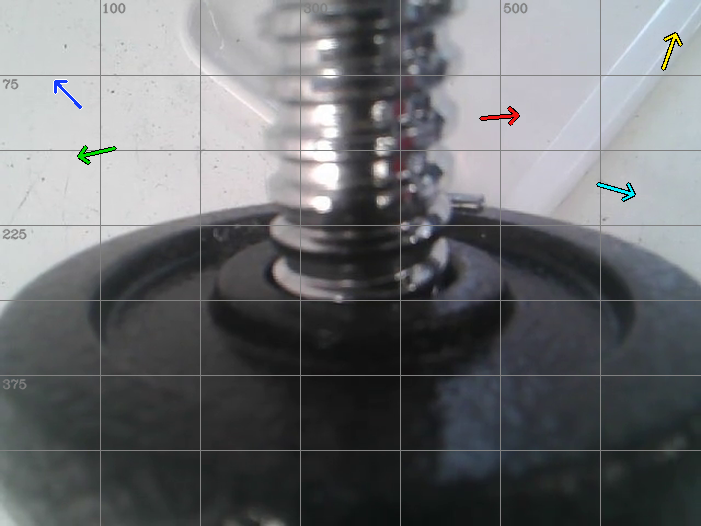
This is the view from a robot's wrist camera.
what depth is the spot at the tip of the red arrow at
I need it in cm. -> around 24.0 cm
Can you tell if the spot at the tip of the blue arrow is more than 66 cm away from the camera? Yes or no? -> no
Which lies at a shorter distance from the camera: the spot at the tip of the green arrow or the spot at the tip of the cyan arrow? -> the spot at the tip of the cyan arrow
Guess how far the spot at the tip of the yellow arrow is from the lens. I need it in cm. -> around 23.8 cm
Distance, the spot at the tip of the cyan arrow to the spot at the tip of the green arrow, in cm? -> around 25.3 cm
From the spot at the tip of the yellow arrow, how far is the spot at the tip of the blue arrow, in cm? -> around 29.6 cm
